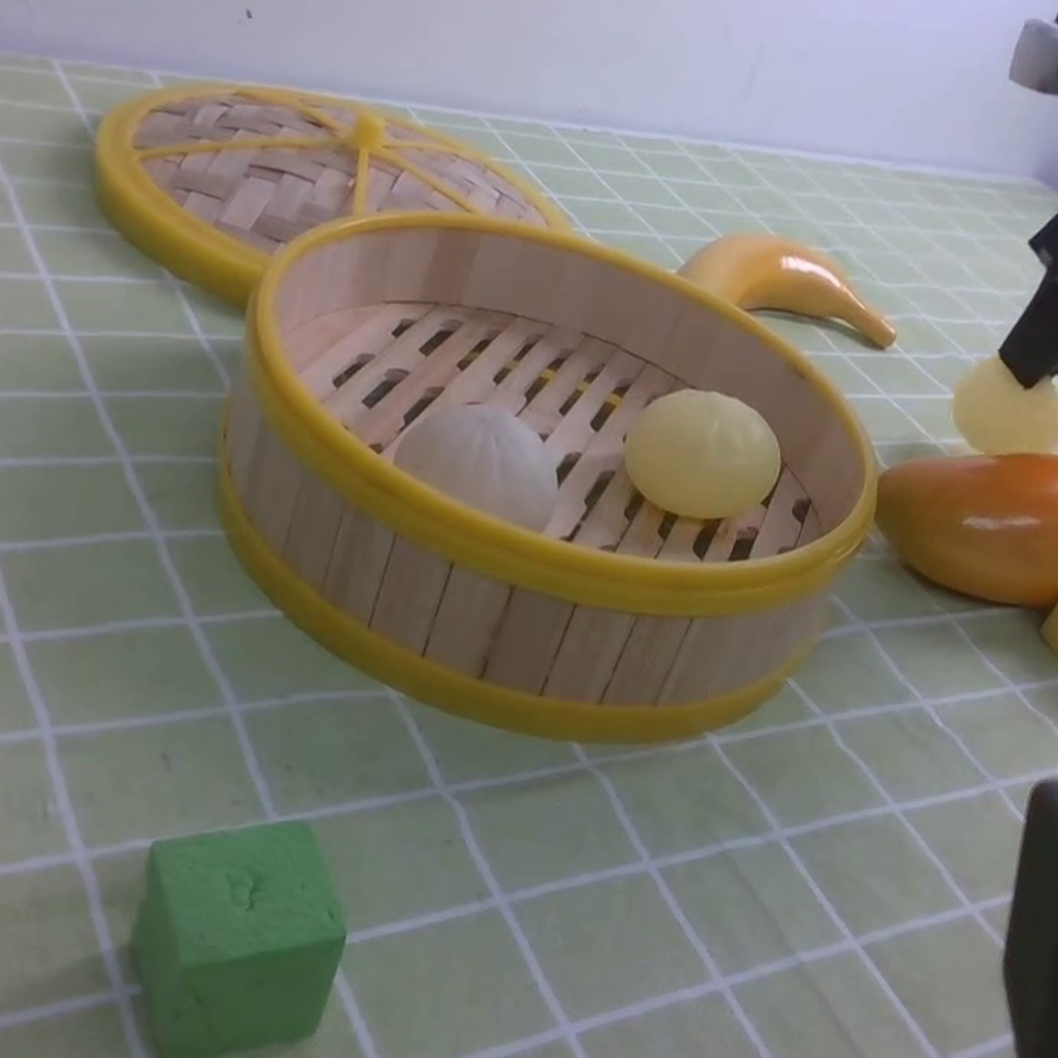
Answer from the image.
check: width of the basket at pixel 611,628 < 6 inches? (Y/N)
N
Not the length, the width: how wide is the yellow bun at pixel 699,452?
5.3 centimetres
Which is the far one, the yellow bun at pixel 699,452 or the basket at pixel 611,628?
the yellow bun
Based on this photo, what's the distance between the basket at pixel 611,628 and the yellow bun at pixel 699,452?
9.4 centimetres
